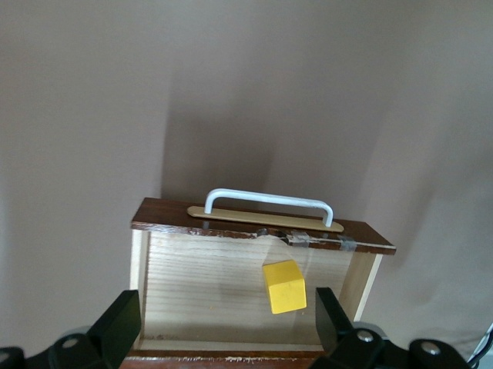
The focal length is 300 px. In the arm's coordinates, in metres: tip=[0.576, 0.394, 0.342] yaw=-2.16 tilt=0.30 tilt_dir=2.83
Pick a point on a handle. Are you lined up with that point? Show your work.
Handle: at (219, 192)
Going straight down, the gripper lands at: (220, 139)
Error right in the image ≈ -0.004 m
Error up in the image ≈ -0.029 m
Image right, in the arm's axes = (cos(yaw), sin(yaw)) = (cos(-2.16), sin(-2.16)) = (-0.556, -0.831)
Image up, in the arm's axes = (-sin(yaw), cos(yaw)) = (0.831, -0.556)
Move = error right · image right + error up · image up = -0.004 · (-0.556, -0.831) + (-0.029) · (0.831, -0.556) = (-0.022, 0.019) m
New position = tip + move = (0.576, 0.394) + (-0.022, 0.019) = (0.554, 0.413) m
Length of the move = √((-0.022)² + 0.019²) = 0.029 m
Lined up (within 0.02 m)? 0.029 ≥ 0.02, so no
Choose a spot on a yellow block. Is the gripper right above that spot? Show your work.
Yellow block: at (285, 280)
Going straight down, the gripper lands at: (220, 139)
Error right in the image ≈ 0.076 m
Error up in the image ≈ -0.154 m
Image right, in the arm's axes = (cos(yaw), sin(yaw)) = (cos(-2.16), sin(-2.16)) = (-0.556, -0.831)
Image up, in the arm's axes = (-sin(yaw), cos(yaw)) = (0.831, -0.556)
Move = error right · image right + error up · image up = 0.076 · (-0.556, -0.831) + (-0.154) · (0.831, -0.556) = (-0.170, 0.022) m
New position = tip + move = (0.576, 0.394) + (-0.170, 0.022) = (0.406, 0.416) m
Length of the move = √((-0.170)² + 0.022²) = 0.171 m
Lined up (within 0.02 m)? 0.171 ≥ 0.02, so no
